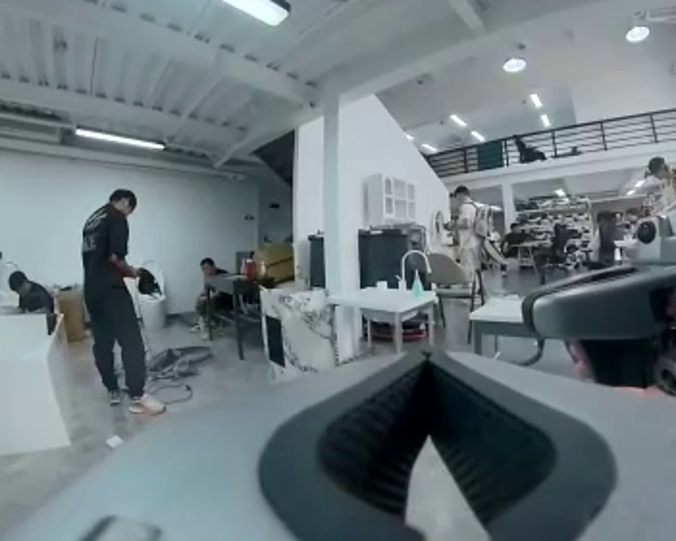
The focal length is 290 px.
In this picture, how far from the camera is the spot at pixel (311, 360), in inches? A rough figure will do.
Somewhere near 105 in.
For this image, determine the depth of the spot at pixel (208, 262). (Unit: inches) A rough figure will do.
Depth: 167 in.
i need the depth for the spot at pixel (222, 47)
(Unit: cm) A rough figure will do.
Depth: 211 cm.
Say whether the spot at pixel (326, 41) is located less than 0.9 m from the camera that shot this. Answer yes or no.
No
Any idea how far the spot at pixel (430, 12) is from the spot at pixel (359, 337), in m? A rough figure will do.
My estimate is 2.85 m.
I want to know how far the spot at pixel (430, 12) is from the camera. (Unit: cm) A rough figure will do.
151 cm.
